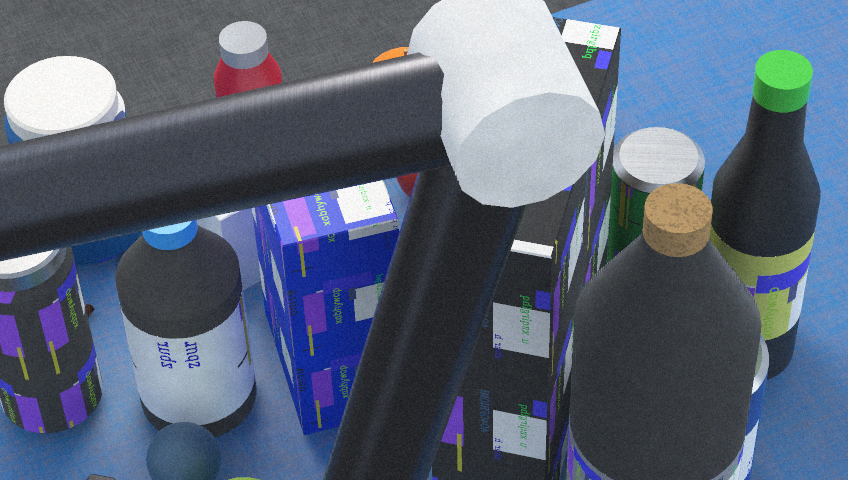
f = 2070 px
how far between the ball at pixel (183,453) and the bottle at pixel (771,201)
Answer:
36 centimetres.
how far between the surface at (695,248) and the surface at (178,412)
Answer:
40 centimetres.
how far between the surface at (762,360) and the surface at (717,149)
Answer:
29 centimetres.
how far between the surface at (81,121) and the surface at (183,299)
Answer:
16 centimetres.
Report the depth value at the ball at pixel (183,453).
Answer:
117 centimetres.
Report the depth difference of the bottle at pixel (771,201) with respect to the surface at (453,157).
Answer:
37 centimetres.
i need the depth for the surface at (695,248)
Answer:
92 centimetres.
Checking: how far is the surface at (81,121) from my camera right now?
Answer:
123 centimetres.
